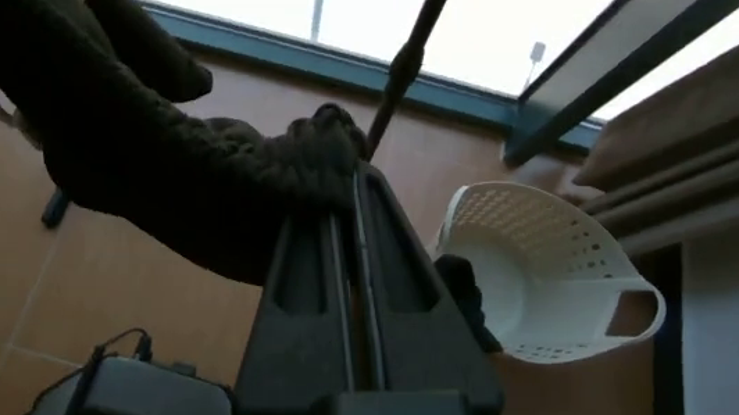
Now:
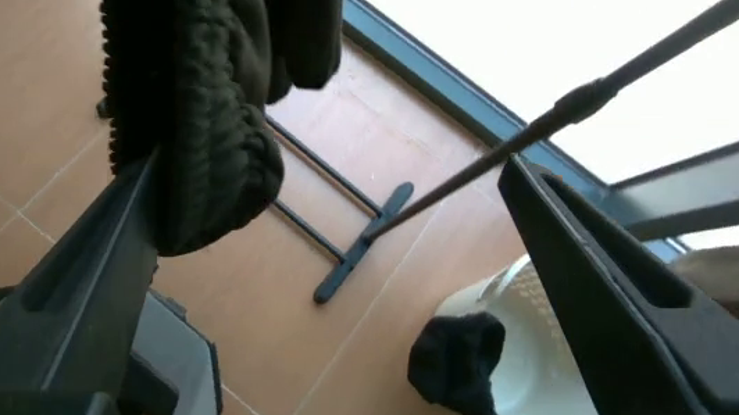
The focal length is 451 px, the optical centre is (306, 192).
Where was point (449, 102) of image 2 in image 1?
[352, 84]
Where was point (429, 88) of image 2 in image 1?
[330, 79]
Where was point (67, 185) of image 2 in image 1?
[43, 301]
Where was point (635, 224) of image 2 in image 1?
[546, 125]
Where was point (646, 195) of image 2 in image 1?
[546, 95]
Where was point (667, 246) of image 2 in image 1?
[584, 129]
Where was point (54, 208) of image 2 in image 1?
[40, 328]
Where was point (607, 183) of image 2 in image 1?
[515, 98]
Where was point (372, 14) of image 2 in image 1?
[254, 35]
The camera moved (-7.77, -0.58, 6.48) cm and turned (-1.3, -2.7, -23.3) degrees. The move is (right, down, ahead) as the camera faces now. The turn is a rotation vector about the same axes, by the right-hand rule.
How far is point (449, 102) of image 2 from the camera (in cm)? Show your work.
In image 1: (352, 84)
Lens distortion: small
With the camera's turn undone = (352, 84) rotated by (1.3, 2.7, 23.3) degrees = (415, 104)
Disparity in x = 415 − 449 = -34 px
Pixels from centre = 415 − 306 = 109 px
Depth = (focal length × move right − pixels from centre × move ahead) ÷ disparity = (451 × (-7.77) − 109 × 6.48) ÷ (-34) = (-3504.27 − 706.32) ÷ (-34) = -4210.59 ÷ (-34) = 123.8 cm
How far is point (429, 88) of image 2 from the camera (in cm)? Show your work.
In image 1: (330, 79)
Lens distortion: small
With the camera's turn undone = (330, 79) rotated by (1.3, 2.7, 23.3) degrees = (396, 91)
Disparity in x = 396 − 429 = -33 px
Pixels from centre = 396 − 306 = 90 px
Depth = (focal length × move right − pixels from centre × move ahead) ÷ disparity = (451 × (-7.77) − 90 × 6.48) ÷ (-33) = (-3504.27 − 583.2) ÷ (-33) = -4087.47 ÷ (-33) = 123.9 cm
